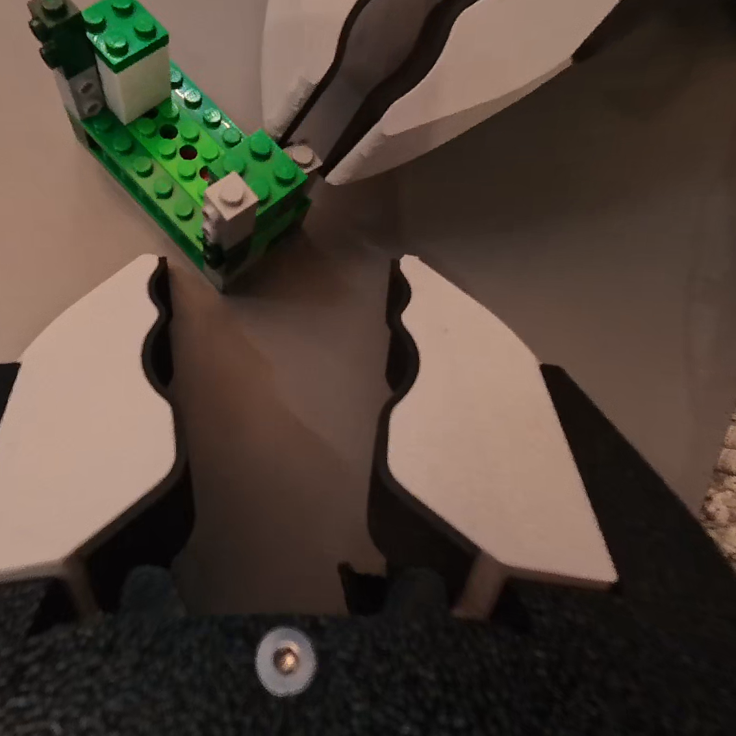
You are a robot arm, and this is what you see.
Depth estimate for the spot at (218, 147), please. 130 mm
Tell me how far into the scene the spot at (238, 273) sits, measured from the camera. 136 mm
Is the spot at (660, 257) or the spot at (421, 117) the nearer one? the spot at (421, 117)
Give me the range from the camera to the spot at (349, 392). 148 mm
